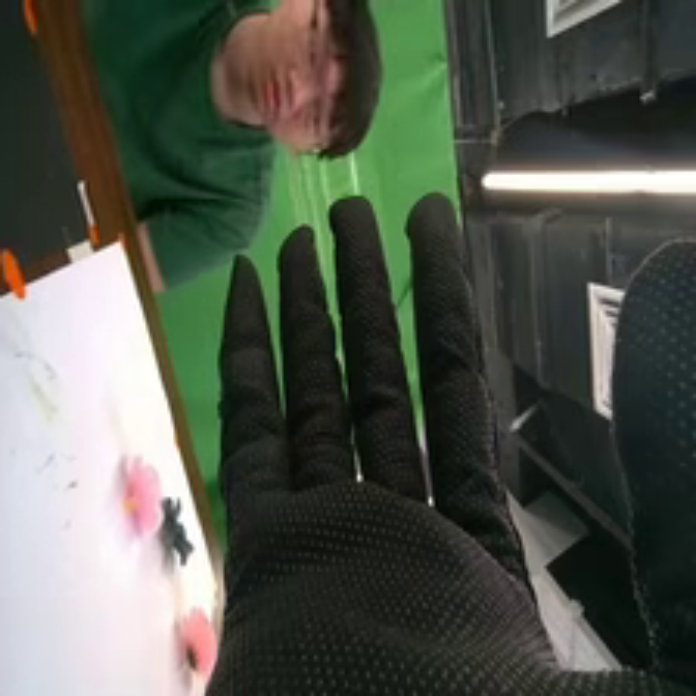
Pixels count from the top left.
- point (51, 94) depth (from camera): 30.8cm.
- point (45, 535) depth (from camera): 20.9cm.
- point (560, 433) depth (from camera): 235.8cm.
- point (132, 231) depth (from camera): 43.8cm.
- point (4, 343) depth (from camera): 20.6cm.
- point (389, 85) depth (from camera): 130.8cm.
